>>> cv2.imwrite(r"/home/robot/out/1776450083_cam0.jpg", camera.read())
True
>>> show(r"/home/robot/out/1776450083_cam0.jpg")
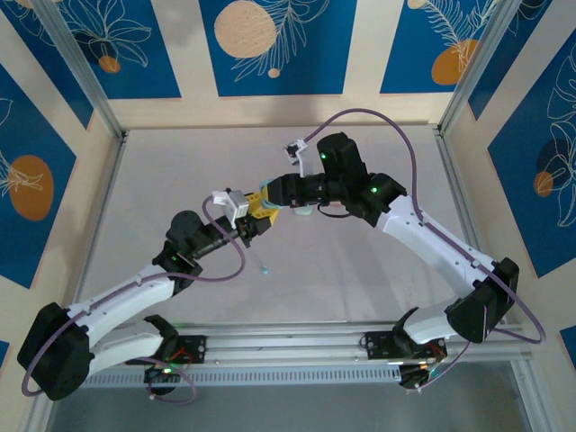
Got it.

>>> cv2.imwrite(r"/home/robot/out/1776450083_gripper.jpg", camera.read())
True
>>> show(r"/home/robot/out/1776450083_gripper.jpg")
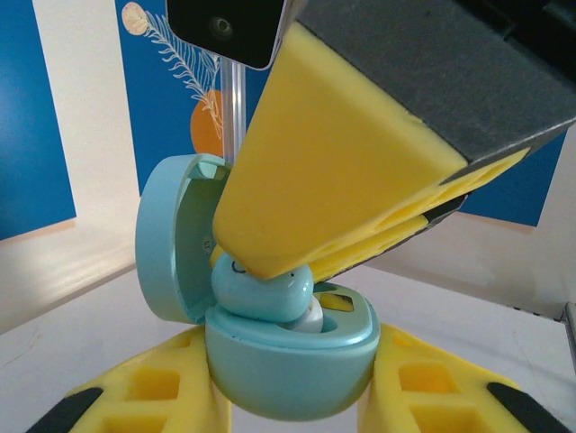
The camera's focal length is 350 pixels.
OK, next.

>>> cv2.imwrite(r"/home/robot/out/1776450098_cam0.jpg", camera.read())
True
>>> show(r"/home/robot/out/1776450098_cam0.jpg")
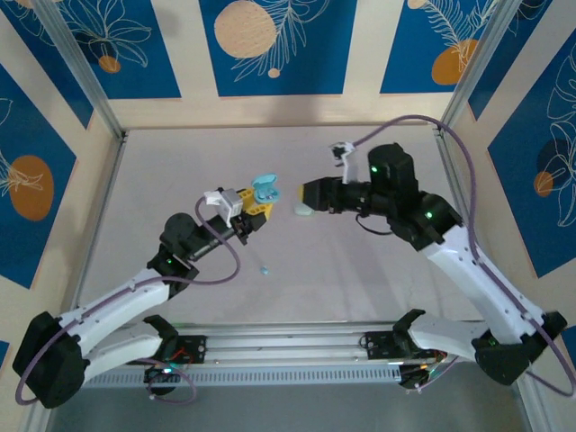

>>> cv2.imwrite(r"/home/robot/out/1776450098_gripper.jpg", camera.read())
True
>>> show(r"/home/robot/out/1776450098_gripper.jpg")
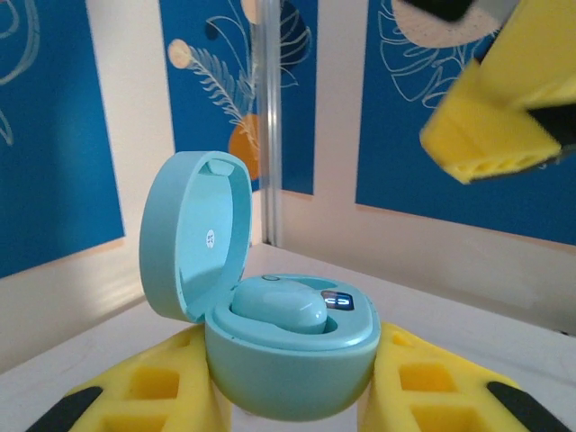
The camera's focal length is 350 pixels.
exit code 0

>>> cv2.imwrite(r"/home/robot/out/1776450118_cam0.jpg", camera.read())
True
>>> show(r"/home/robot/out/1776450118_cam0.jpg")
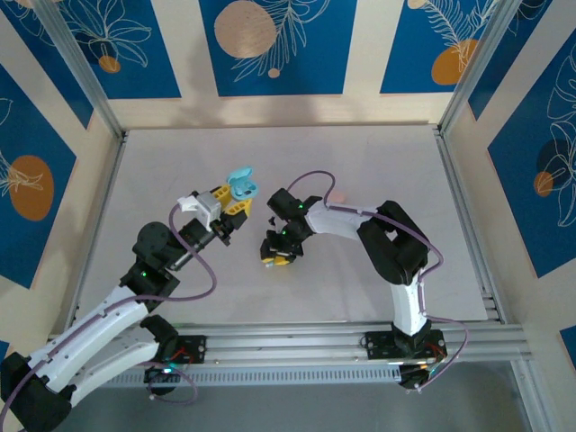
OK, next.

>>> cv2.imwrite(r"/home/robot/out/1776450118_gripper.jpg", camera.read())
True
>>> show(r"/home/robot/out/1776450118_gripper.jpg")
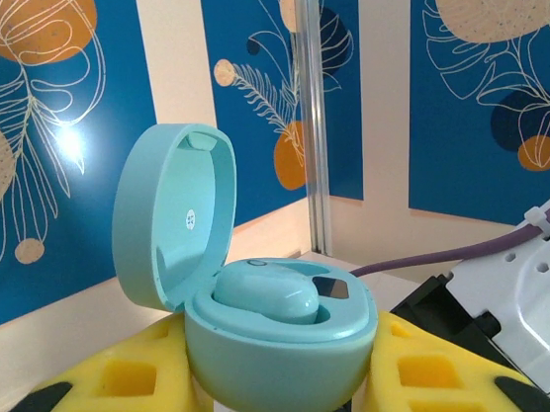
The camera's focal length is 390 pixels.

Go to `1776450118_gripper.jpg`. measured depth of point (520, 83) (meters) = 0.627
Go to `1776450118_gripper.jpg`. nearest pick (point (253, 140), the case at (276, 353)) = case at (276, 353)
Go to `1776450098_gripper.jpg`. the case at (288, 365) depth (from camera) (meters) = 0.062
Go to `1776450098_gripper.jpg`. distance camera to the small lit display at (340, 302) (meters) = 0.088
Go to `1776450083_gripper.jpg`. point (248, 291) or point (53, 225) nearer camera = point (248, 291)
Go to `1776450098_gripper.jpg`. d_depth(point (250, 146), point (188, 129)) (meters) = 0.162
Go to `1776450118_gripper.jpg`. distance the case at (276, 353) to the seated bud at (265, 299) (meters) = 0.012
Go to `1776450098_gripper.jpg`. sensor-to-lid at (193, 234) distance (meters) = 0.091
